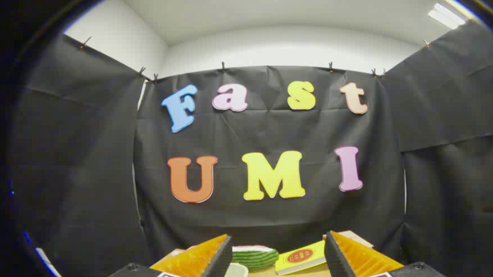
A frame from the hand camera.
- Can you tell how far point (x=316, y=201) is from the camera? Answer in cm.
= 91.2
- What's the depth of the red label at pixel (x=301, y=257) in this frame? Answer in cm.
= 61.5
- Could you estimate how far point (x=390, y=79) is from the camera? Answer in cm.
= 98.6
- How far is point (x=277, y=36) from me, looking through this camera? Answer in cm.
= 170.8
